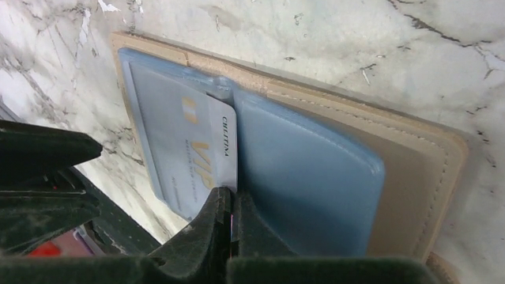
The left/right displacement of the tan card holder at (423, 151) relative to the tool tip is 5.0 cm right.
